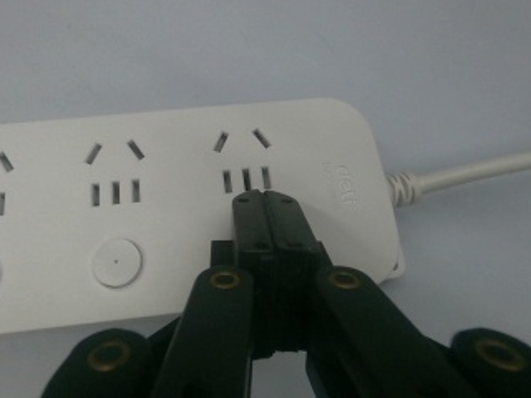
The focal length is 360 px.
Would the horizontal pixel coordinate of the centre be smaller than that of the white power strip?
No
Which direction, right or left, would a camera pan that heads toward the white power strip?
Left
